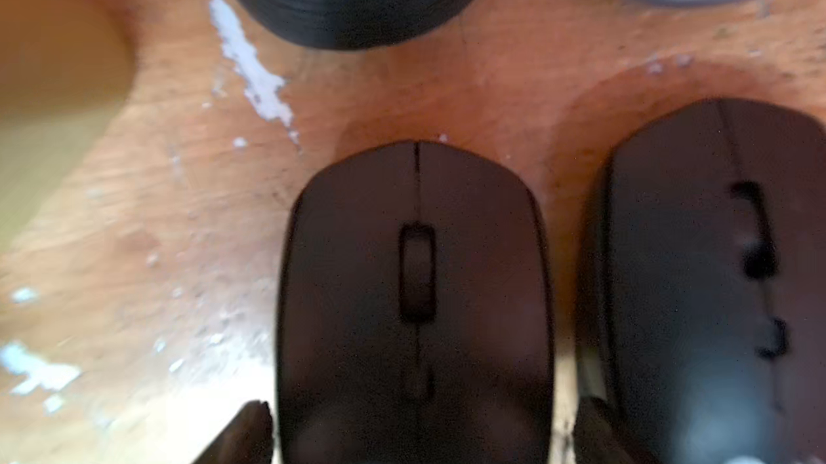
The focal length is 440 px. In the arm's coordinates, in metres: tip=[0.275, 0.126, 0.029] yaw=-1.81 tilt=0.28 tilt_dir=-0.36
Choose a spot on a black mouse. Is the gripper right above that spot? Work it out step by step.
Black mouse: at (415, 316)
Going straight down, the gripper lands at: (430, 427)
Offset right in the picture ≈ -0.003 m
Offset up in the picture ≈ 0.028 m
Picture right, in the arm's axes = (cos(yaw), sin(yaw)) = (cos(-1.81), sin(-1.81)) = (-0.237, -0.972)
Picture up, in the arm's axes = (-sin(yaw), cos(yaw)) = (0.972, -0.237)
Move = offset right × picture right + offset up × picture up = -0.003 × (-0.237, -0.972) + 0.028 × (0.972, -0.237) = (0.028, -0.004) m
New position = tip + move = (0.275, 0.126) + (0.028, -0.004) = (0.303, 0.122) m
Length of the move = √(0.028² + (-0.004)²) = 0.028 m
Lined up (within 0.02 m)? 0.028 ≥ 0.02, so no
